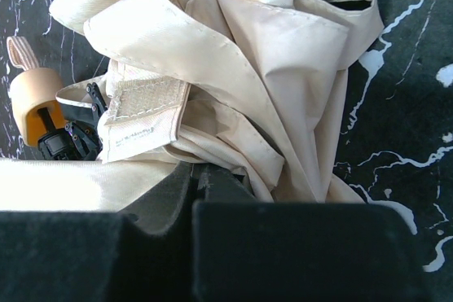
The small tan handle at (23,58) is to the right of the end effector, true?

Nope.

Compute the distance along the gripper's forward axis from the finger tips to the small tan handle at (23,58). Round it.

Approx. 9 centimeters.

